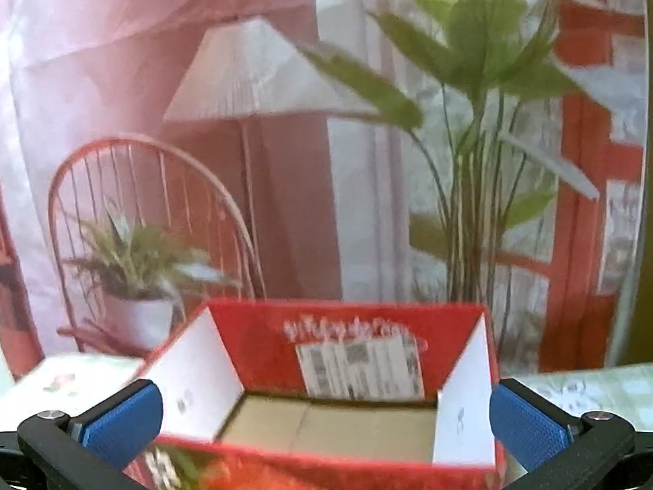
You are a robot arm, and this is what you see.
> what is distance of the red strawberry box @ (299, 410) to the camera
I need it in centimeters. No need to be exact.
54 cm
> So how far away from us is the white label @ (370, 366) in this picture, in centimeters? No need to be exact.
52 cm
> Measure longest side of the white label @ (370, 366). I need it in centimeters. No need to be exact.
13 cm
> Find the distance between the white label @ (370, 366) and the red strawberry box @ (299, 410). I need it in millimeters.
97 mm
